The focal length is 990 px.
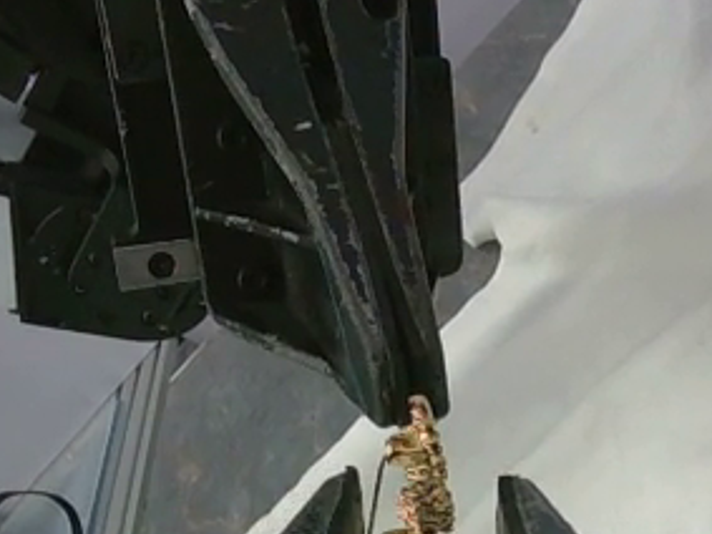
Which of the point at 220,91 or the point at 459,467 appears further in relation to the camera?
the point at 459,467

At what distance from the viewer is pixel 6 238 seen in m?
0.318

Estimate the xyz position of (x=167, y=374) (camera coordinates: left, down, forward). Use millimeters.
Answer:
(146, 84, 780)

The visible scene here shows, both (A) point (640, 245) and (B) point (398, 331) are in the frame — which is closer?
(B) point (398, 331)

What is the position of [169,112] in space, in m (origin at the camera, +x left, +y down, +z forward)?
(0.040, -0.033, 0.222)

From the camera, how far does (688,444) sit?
11.21 inches

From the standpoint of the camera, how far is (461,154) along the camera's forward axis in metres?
0.539

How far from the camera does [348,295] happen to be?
156 millimetres

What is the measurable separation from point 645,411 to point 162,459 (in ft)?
1.457

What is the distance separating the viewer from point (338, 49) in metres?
0.184

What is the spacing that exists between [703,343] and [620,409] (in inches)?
1.40

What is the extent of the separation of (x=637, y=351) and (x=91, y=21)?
0.646 feet

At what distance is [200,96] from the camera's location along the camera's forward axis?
20.6cm

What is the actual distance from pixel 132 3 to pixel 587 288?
21.8 centimetres

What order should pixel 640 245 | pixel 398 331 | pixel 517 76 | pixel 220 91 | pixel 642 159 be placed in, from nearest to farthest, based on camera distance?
pixel 398 331, pixel 220 91, pixel 640 245, pixel 642 159, pixel 517 76

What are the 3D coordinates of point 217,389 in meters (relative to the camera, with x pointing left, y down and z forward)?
(0.091, 0.082, 0.662)

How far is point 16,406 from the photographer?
2.839ft

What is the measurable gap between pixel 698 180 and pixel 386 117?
0.210 metres

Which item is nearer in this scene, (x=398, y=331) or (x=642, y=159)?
(x=398, y=331)

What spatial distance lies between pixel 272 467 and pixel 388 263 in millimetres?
386

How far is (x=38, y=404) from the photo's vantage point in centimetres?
86.5

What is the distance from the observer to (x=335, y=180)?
167 mm

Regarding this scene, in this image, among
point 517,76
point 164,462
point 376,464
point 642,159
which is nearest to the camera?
point 642,159
